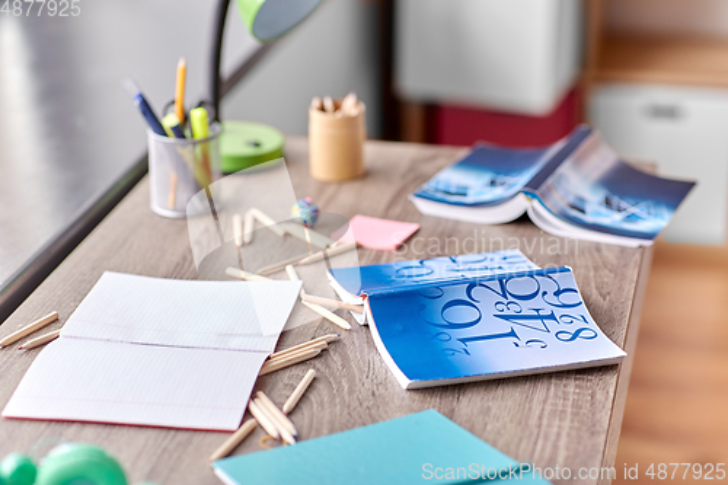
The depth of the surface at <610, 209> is 1.3 m.
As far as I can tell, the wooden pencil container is 1.4 m from the camera.
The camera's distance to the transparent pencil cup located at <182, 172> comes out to 1.3 m.
